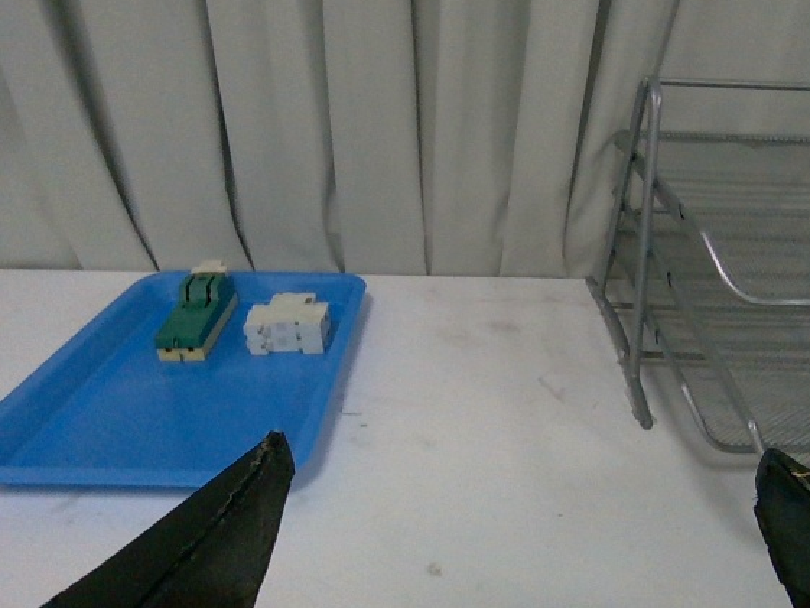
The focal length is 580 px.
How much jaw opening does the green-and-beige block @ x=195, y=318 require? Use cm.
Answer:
5.4 cm
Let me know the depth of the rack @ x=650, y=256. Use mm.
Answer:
512 mm
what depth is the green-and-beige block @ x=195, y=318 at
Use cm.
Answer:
58.6 cm
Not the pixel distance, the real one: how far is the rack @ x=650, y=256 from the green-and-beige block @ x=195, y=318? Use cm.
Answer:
44.9 cm
